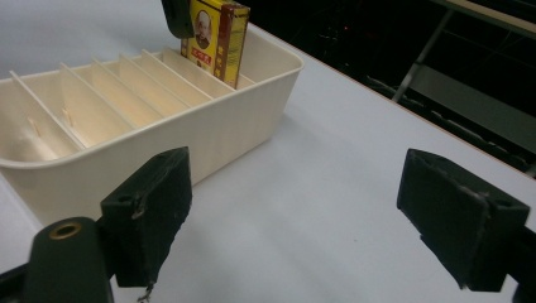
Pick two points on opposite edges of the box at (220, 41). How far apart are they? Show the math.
Physical size ≈ 4.8 cm
Endpoints: (193, 37), (242, 45)
Size in the image = sqrt((242 - 193)^2 + (45 - 37)^2) = 50 px
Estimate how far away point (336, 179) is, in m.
0.292
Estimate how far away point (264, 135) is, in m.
0.282
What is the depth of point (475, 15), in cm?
100.1
